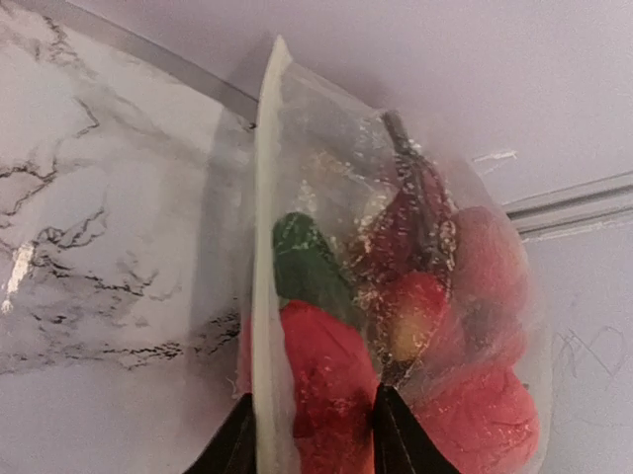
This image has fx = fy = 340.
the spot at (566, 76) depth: 143 millimetres
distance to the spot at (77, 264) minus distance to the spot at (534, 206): -178 millimetres
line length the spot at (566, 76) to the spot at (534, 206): 166 millimetres
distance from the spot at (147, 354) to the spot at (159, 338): 8 millimetres
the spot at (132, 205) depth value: 121 millimetres
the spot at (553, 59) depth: 136 millimetres
